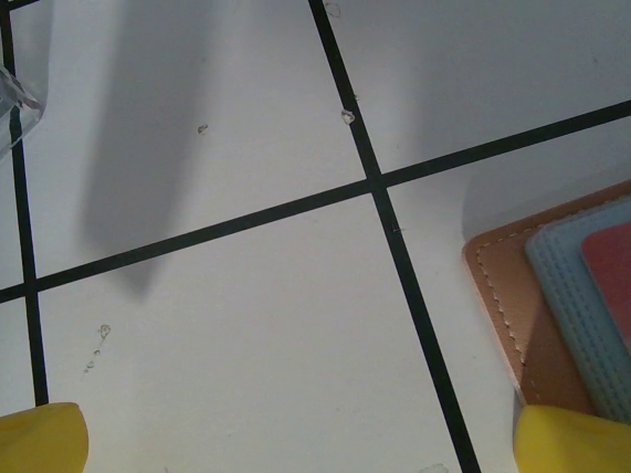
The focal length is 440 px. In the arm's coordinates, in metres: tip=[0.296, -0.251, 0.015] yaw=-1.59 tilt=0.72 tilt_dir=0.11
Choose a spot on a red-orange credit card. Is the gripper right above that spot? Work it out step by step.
Red-orange credit card: pixel (617, 253)
Where the gripper would land: (305, 422)
Offset right in the image ≈ 0.066 m
Offset up in the image ≈ 0.034 m
Image right, in the arm's axes = (cos(yaw), sin(yaw)) = (cos(-1.59), sin(-1.59)) = (-0.019, -1.000)
Image up, in the arm's axes = (-sin(yaw), cos(yaw)) = (1.000, -0.019)
Move = offset right * image right + offset up * image up = 0.066 * (-0.019, -1.000) + 0.034 * (1.000, -0.019) = (0.033, -0.067) m
Goal = tip + move = (0.296, -0.251) + (0.033, -0.067) = (0.329, -0.318) m
Length of the move = sqrt(0.033^2 + (-0.067)^2) = 0.075 m
Lined up (within 0.02 m)? 0.075 >= 0.02, so no
